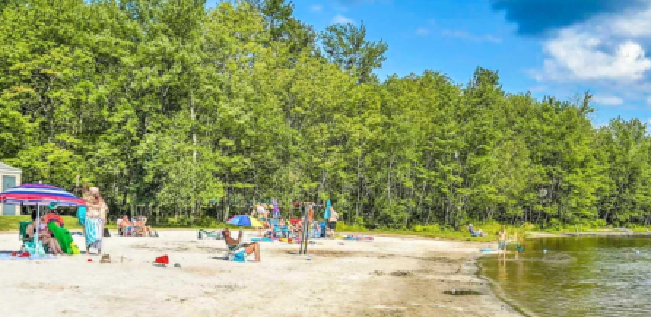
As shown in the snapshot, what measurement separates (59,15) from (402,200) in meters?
28.8

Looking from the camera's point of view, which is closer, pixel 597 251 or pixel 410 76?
pixel 597 251

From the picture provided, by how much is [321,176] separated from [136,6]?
16947 mm

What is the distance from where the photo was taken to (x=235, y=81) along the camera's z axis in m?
48.4

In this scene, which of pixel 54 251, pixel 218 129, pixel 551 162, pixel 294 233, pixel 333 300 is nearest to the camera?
pixel 333 300

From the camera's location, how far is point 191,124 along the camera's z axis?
148 feet

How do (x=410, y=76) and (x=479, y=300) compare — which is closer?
(x=479, y=300)

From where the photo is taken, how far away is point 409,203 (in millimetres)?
57801

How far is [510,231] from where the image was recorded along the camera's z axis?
56.3 metres

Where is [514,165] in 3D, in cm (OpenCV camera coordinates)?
(1928, 71, 6367)

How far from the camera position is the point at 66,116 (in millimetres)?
48846

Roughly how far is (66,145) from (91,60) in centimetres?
636

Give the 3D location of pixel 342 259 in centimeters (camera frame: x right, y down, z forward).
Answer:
(91, 446, 2869)

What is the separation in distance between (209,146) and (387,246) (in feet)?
47.7

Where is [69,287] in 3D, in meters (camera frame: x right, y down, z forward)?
(-5.85, 3.16, 17.00)

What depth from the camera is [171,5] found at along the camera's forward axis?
46833 mm

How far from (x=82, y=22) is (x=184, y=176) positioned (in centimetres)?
1615

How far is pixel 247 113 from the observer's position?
46.9 metres

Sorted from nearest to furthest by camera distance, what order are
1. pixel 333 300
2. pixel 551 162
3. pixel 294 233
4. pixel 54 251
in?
pixel 333 300 → pixel 54 251 → pixel 294 233 → pixel 551 162

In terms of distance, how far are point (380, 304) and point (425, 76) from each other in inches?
2451

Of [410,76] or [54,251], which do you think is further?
[410,76]

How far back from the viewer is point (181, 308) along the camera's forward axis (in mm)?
15263

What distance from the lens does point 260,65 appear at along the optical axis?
2022 inches
